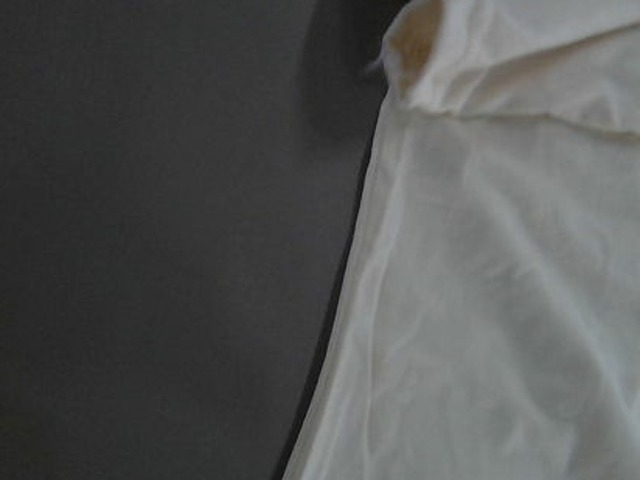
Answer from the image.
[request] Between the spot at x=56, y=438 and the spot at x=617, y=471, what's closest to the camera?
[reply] the spot at x=56, y=438
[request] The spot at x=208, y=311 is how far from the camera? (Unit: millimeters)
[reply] 219 millimetres
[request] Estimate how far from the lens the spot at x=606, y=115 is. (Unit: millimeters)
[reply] 276 millimetres
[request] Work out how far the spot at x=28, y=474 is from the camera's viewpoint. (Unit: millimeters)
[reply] 198 millimetres
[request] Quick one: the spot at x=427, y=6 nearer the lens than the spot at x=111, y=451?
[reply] no
